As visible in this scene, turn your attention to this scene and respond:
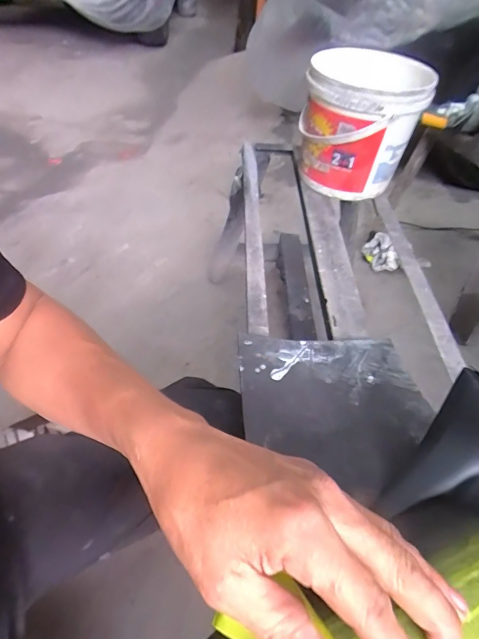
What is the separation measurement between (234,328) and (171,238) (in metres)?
0.50

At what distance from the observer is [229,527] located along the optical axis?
179 mm

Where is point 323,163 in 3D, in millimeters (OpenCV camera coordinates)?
(143, -266, 661)

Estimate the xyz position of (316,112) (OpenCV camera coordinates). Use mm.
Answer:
(123, -328, 616)

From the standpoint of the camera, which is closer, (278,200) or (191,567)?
(191,567)

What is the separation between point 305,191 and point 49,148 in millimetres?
1617

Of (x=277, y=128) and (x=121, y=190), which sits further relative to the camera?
(x=277, y=128)

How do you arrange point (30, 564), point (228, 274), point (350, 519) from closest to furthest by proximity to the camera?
point (350, 519) < point (30, 564) < point (228, 274)

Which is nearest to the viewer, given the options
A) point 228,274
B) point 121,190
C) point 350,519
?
point 350,519

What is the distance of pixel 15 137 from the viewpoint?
1913 millimetres

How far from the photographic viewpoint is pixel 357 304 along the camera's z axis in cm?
52.8

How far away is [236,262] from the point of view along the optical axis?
3.423 feet

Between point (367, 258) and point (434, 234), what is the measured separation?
0.34 m

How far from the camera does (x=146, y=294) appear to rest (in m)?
1.08

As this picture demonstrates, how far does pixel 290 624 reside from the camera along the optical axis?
17.3cm

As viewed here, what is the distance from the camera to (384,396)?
427 mm

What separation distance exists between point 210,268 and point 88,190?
2.586ft

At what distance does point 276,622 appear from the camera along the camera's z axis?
6.79 inches

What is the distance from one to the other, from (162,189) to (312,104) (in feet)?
3.37

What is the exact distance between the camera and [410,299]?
1.05 m

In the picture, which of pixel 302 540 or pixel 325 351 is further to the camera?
pixel 325 351

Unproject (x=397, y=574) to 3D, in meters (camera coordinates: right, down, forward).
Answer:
(0.073, 0.118, 0.179)
